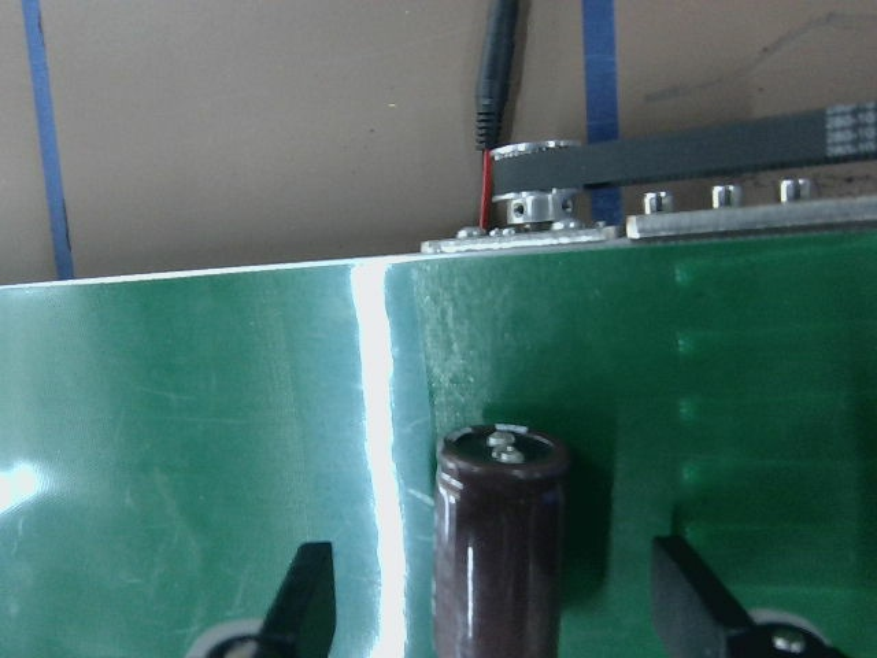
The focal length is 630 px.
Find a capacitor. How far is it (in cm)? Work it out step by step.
Position in the image: (499, 506)
Endpoints: (435, 540), (561, 543)
Apparent size = √((561 - 435)² + (543 - 540)²) = 126 px
True size ≈ 2.9 cm
Depth = focal length × true size / apparent size = 630 × 2.9 / 126 = 14.5 cm
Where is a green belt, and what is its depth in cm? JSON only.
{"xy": [177, 453], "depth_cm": 19.9}
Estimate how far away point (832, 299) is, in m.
0.133
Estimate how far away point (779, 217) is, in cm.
13.3
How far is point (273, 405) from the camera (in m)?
0.185
